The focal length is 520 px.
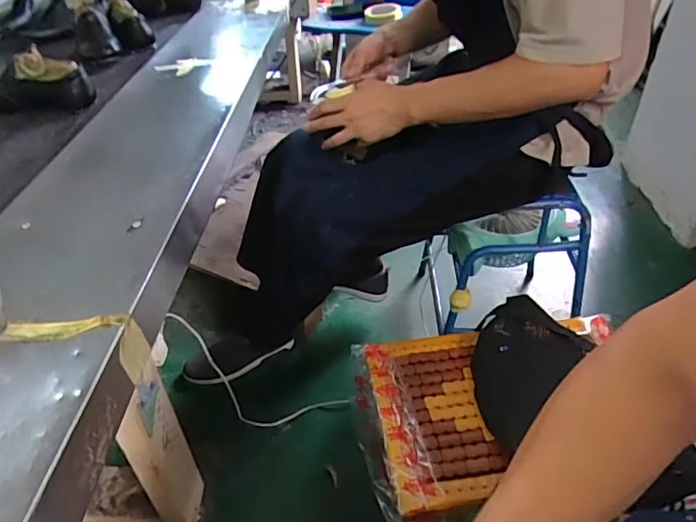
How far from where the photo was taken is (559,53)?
653 mm

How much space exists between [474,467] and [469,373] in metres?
0.126

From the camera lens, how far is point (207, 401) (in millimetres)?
1197

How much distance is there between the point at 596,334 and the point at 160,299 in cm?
61.5

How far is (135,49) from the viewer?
118.6 centimetres

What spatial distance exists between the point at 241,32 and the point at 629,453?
1.160 meters

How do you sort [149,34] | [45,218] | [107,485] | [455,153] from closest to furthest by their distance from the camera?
[45,218] < [455,153] < [107,485] < [149,34]

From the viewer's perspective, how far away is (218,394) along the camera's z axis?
1.192 m

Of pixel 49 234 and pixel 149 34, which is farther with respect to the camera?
pixel 149 34

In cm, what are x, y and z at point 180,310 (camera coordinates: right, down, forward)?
(-45.8, 13.5, 140.4)

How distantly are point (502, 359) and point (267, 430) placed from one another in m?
0.611

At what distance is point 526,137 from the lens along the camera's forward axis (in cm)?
81.5

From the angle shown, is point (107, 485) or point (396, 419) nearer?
point (396, 419)

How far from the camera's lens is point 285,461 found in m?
1.054

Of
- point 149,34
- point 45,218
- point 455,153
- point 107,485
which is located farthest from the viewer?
point 149,34

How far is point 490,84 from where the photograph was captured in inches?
26.96

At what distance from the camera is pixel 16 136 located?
86.1 cm

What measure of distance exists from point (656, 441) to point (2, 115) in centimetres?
108.3

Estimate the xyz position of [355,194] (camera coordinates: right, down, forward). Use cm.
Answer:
(1.2, -11.3, 88.4)

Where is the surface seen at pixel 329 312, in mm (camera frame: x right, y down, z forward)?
(-50, 137, 1379)

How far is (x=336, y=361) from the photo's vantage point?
1.263 m

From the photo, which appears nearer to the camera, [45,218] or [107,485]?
[45,218]

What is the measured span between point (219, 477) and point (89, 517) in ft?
0.781
